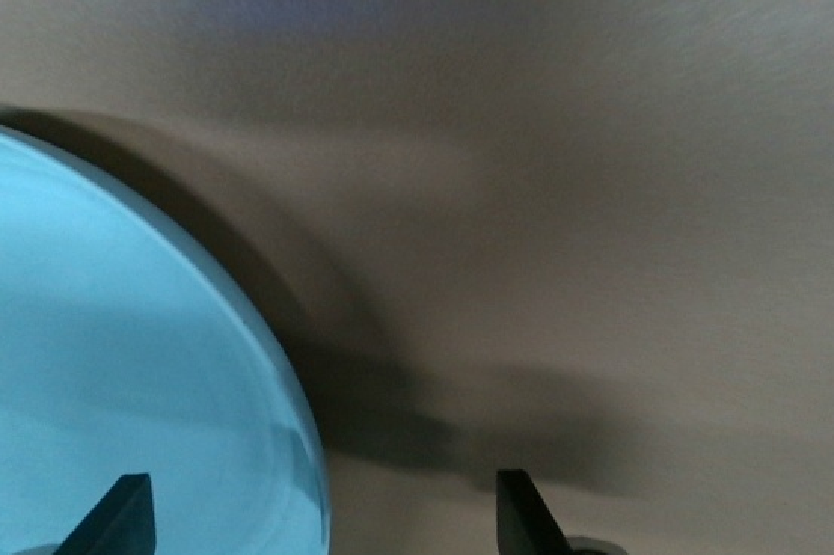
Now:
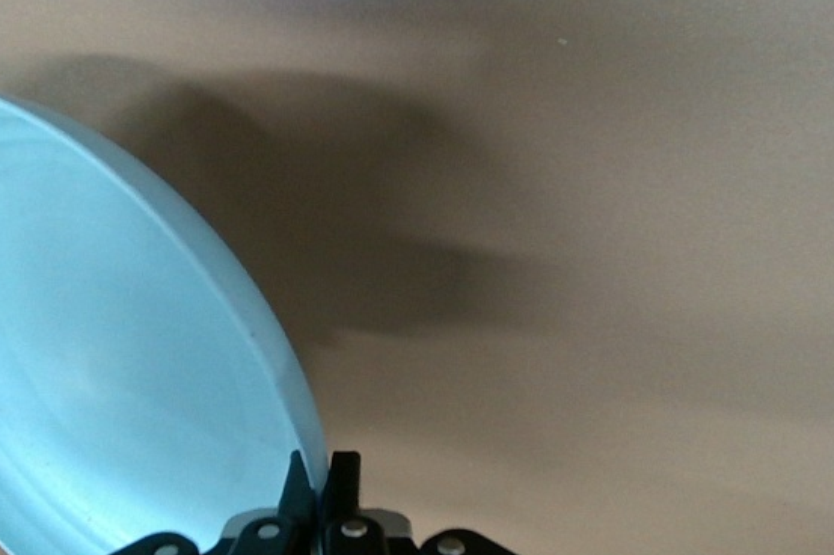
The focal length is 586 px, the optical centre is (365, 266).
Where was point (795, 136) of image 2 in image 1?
[671, 99]
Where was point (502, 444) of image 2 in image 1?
[357, 527]
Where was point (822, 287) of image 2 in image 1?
[726, 308]
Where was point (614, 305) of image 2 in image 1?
[471, 338]
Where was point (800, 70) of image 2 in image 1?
[667, 6]
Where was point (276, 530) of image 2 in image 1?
on the gripper
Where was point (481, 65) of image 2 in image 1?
[271, 12]
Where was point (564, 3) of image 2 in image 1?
out of view
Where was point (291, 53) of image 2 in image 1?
[40, 3]
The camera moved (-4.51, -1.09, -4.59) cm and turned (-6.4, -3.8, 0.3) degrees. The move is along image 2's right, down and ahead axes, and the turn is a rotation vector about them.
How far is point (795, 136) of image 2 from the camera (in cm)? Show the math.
Match in image 1: (671, 99)
Lens distortion: small
Corrected for the turn = (671, 99) rotated by (6.4, 3.8, -0.3) degrees = (735, 15)
Shift in y = 15 − 136 = -121 px
Pixels from centre = 15 − 266 = -251 px
Depth = (focal length × move down − pixels from centre × move ahead) / shift = (586 × (-1.09) − (-251) × (-4.59)) / (-121) = (-638.74 − 1152.09) / (-121) = -1790.83 / (-121) = 14.8 cm
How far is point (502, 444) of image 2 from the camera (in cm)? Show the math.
Match in image 1: (357, 527)
Lens distortion: small
Corrected for the turn = (357, 527) rotated by (6.4, 3.8, -0.3) degrees = (397, 452)
Shift in x = 397 − 502 = -105 px
Pixels from centre = 397 − 365 = 32 px
Depth = (focal length × move right − pixels from centre × move ahead) / shift = (586 × (-4.51) − 32 × (-4.59)) / (-105) = (-2642.86 − (-146.88)) / (-105) = -2495.98 / (-105) = 23.8 cm
